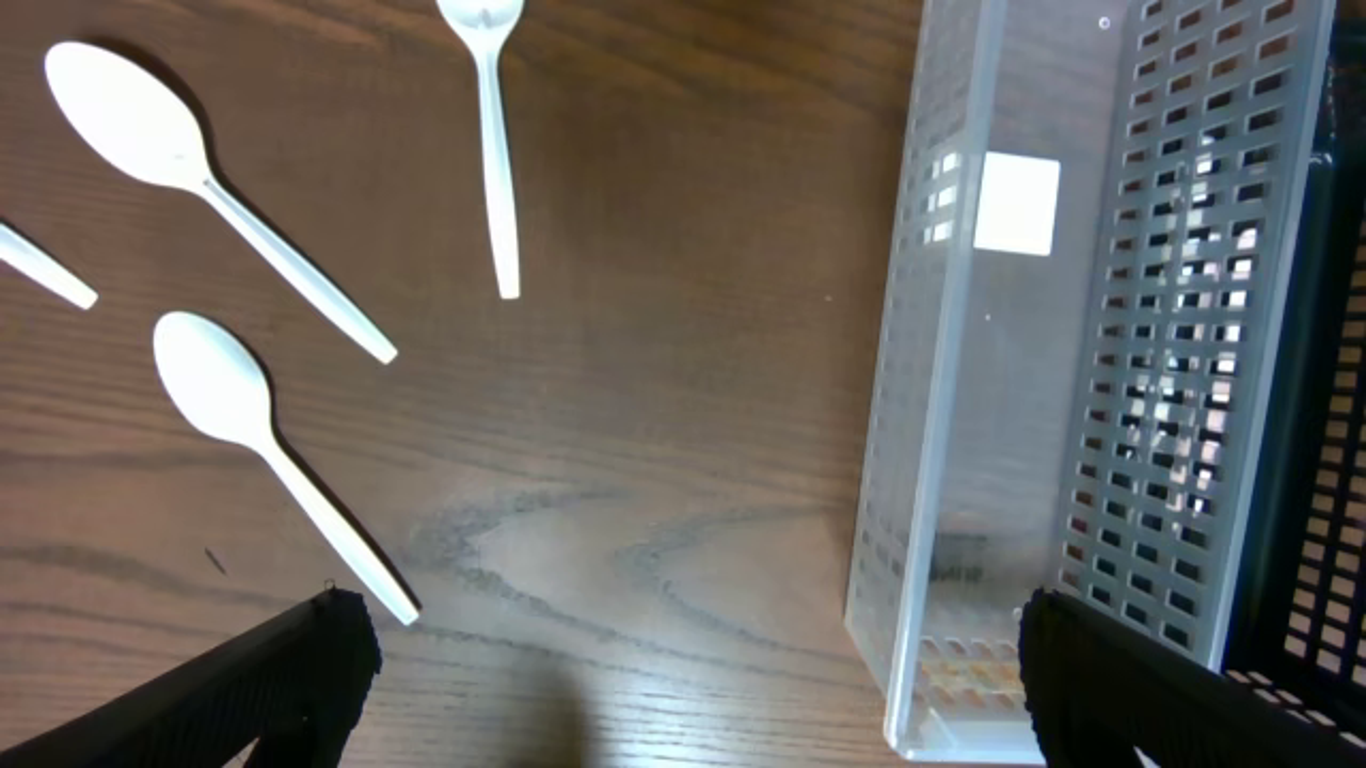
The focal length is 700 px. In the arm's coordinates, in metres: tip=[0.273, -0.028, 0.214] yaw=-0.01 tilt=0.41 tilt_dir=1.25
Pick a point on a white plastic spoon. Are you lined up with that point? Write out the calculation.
White plastic spoon: at (22, 254)
Going straight down, the gripper lands at: (619, 427)
Gap right in the picture ≈ -0.246 m
Gap up in the picture ≈ 0.072 m
Picture right, in the arm's axes = (cos(yaw), sin(yaw)) = (cos(-0.01), sin(-0.01)) = (1.000, -0.010)
Picture up, in the arm's axes = (-sin(yaw), cos(yaw)) = (0.010, 1.000)
Move = gap right × picture right + gap up × picture up = -0.246 × (1.000, -0.010) + 0.072 × (0.010, 1.000) = (-0.245, 0.074) m
Goal = tip + move = (0.273, -0.028) + (-0.245, 0.074) = (0.028, 0.046) m
Distance to move = √((-0.245)² + 0.074²) = 0.256 m
Lined up (within 0.02 m)? 0.256 ≥ 0.02, so no
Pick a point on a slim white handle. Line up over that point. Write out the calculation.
Slim white handle: at (287, 259)
Going straight down, the gripper lands at: (619, 427)
Gap right in the picture ≈ -0.143 m
Gap up in the picture ≈ 0.073 m
Picture right, in the arm's axes = (cos(yaw), sin(yaw)) = (cos(-0.01), sin(-0.01)) = (1.000, -0.010)
Picture up, in the arm's axes = (-sin(yaw), cos(yaw)) = (0.010, 1.000)
Move = gap right × picture right + gap up × picture up = -0.143 × (1.000, -0.010) + 0.073 × (0.010, 1.000) = (-0.142, 0.074) m
Goal = tip + move = (0.273, -0.028) + (-0.142, 0.074) = (0.131, 0.046) m
Distance to move = √((-0.142)² + 0.074²) = 0.160 m
Already lined up (within 0.02 m)? 0.160 ≥ 0.02, so no
